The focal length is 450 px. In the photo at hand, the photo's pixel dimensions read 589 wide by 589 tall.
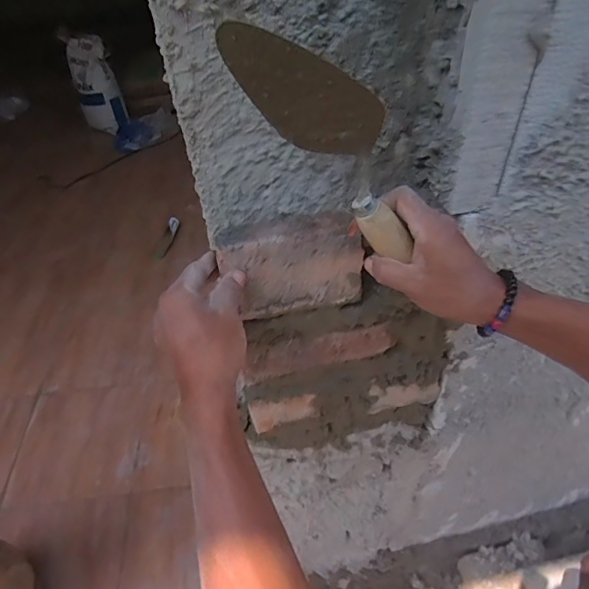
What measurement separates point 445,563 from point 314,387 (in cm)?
88.3

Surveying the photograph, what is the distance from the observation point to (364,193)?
1.177ft

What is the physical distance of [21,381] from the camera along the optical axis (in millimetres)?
1554

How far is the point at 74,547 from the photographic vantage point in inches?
46.63

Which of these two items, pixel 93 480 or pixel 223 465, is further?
pixel 93 480

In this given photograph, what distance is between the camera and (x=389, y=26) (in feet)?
1.13

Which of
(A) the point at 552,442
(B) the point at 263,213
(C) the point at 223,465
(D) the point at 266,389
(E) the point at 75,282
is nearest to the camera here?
(C) the point at 223,465

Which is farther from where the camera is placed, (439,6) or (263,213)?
(263,213)

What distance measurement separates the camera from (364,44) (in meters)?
0.35

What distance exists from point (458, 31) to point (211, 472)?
0.36 m

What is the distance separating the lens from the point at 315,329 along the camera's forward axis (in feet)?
1.61

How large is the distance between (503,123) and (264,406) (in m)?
0.41

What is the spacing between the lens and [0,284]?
1854 millimetres

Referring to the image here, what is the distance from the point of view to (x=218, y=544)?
28.9 cm

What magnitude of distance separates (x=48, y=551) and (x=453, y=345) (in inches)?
46.60

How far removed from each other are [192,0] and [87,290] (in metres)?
1.82

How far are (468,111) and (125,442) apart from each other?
4.592 ft

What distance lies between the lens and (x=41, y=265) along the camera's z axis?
6.506ft

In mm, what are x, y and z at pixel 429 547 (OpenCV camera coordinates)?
(332, 620, 1106)

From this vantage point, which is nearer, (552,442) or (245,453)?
(245,453)

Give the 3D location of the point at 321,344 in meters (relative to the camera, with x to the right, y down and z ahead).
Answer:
(0.031, 0.057, 0.514)

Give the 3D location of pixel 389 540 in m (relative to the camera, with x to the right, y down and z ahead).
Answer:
(0.218, 0.564, 1.034)

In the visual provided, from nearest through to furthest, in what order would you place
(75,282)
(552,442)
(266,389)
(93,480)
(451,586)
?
(266,389)
(552,442)
(451,586)
(93,480)
(75,282)
